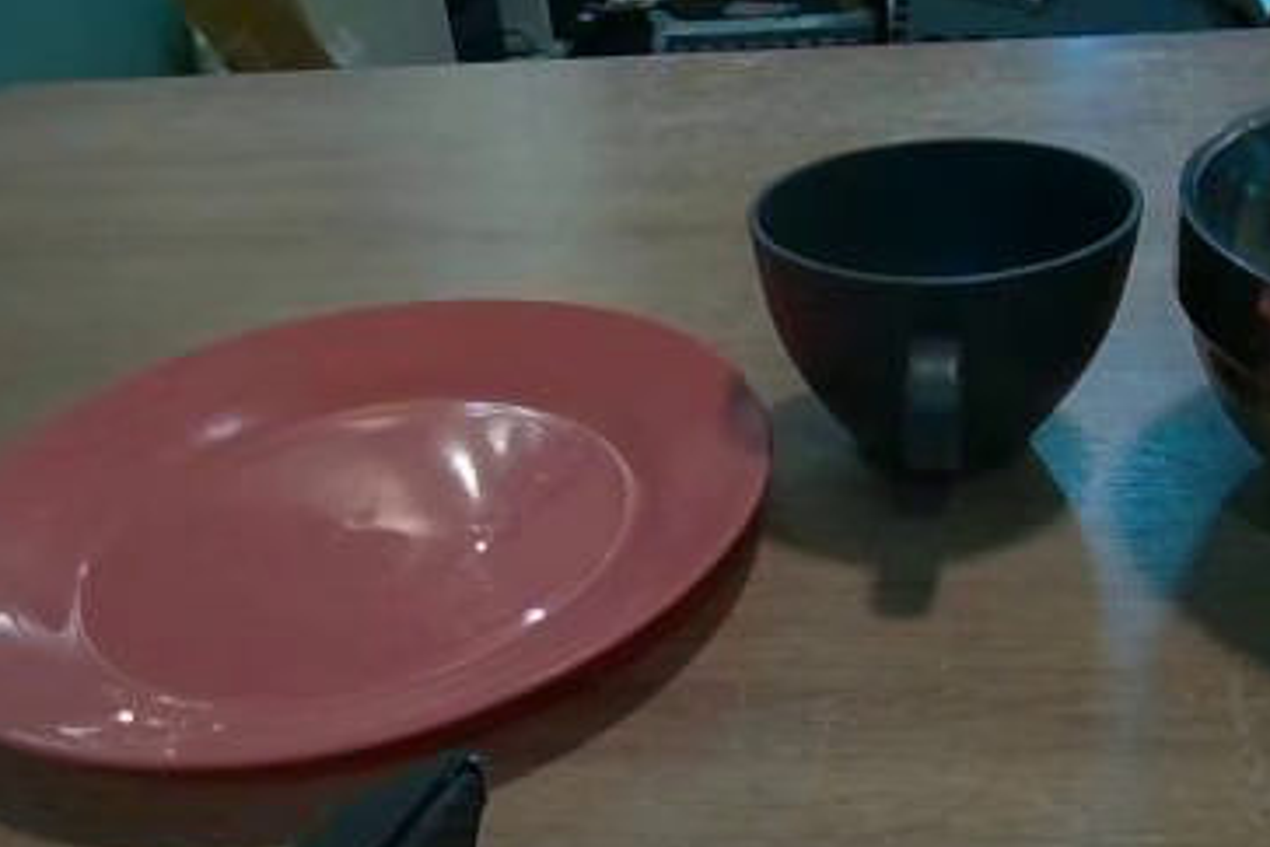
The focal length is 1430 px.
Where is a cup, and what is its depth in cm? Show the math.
Location: (872, 288)
Edge pixels: (771, 308), (1114, 308)
Span in the image = 1114 - 771 = 343 px
Actual span ≈ 7.8 cm
Depth = focal length · actual span / span in the image = 1430 · 7.8 / 343 = 32.5 cm
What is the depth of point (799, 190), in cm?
35.9
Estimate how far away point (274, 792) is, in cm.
28.7
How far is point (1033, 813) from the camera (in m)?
0.264
